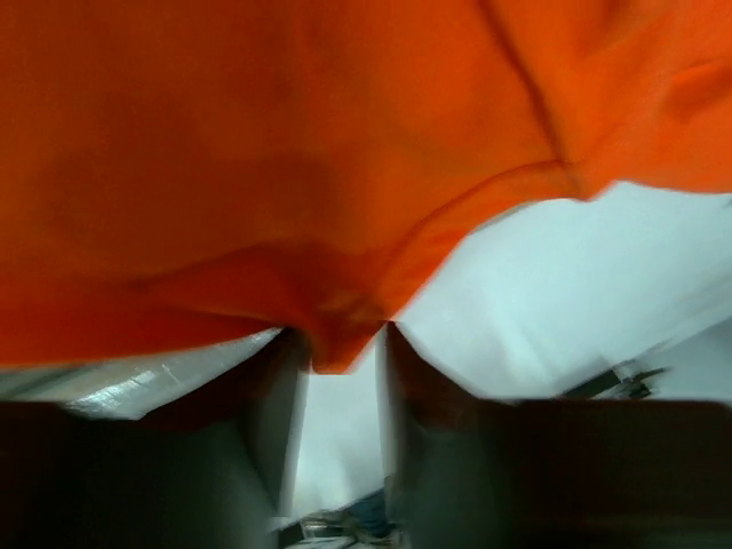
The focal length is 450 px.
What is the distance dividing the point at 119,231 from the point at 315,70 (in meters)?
0.053

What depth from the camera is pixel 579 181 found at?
143 mm

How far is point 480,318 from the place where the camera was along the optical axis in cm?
22.4

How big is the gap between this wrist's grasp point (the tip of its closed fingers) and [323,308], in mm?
12

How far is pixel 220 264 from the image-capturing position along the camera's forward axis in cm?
11.4

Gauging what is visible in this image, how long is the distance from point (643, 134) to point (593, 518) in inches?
5.83

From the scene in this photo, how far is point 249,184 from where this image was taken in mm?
100

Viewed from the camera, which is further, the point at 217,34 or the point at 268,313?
the point at 268,313

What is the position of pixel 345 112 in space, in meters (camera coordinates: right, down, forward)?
(-0.002, -0.035, 0.094)

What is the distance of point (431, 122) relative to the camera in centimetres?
10.4

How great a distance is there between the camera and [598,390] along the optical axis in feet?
1.995

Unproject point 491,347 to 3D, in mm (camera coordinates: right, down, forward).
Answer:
(82, 42, 276)

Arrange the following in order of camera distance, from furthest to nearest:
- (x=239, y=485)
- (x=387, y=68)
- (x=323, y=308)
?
(x=323, y=308)
(x=387, y=68)
(x=239, y=485)

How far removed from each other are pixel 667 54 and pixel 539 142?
0.126 feet

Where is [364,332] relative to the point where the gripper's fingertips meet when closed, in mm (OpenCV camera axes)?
(8, 3, 14)

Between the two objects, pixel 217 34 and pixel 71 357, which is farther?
pixel 71 357

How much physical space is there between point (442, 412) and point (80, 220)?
0.258 feet

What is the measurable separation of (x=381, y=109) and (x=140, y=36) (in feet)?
0.156

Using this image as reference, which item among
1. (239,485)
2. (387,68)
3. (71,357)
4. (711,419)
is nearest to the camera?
(711,419)

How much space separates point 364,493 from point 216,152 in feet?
2.008

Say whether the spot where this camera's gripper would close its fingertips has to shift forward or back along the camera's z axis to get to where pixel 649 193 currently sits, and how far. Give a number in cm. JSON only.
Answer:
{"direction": "forward", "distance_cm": 3.3}

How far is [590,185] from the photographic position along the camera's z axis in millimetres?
146

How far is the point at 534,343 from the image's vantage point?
0.317m

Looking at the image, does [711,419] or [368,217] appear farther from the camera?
[368,217]

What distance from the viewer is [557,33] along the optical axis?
0.100 m

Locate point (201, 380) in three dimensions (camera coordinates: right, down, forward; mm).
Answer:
(-54, 35, 157)

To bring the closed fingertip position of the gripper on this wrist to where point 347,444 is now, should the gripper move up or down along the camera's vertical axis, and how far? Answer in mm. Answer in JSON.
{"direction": "down", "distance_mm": 105}
